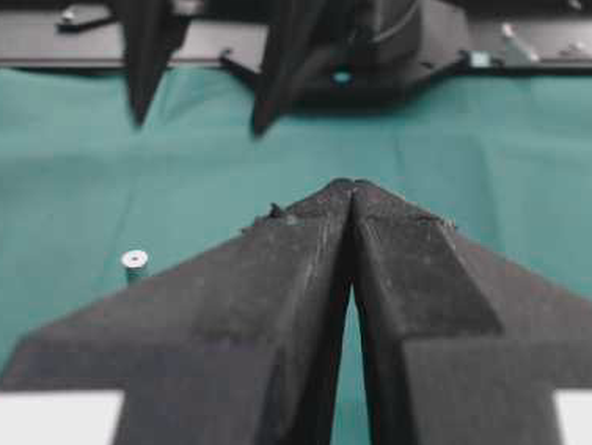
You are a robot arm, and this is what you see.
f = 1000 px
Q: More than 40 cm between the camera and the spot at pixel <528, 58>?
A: Yes
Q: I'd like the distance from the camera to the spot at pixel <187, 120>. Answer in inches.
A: 24.7 in
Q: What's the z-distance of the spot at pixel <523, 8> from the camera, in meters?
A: 0.786 m
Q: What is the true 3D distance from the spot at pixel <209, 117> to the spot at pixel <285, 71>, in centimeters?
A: 27.0 cm
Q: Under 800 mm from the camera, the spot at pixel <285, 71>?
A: Yes
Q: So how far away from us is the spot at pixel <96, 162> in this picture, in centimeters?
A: 58.8 cm
